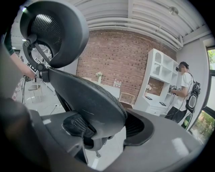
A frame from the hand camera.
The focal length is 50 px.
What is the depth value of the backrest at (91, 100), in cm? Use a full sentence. The z-distance from the camera to the backrest at (91, 100) is 5.7 centimetres.
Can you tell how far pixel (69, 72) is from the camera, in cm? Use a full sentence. From the lens, pixel (69, 72) is about 136.2 centimetres away.
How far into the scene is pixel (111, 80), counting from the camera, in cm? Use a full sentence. The z-distance from the camera to pixel (111, 80) is 144.9 centimetres.
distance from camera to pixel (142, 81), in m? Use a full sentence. Measured from the camera, pixel (142, 81) is 1.242 metres away.
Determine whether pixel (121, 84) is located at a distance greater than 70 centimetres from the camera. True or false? true
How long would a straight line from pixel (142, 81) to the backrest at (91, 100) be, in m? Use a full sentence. Taking depth into account, pixel (142, 81) and the backrest at (91, 100) are 1.552 metres apart.
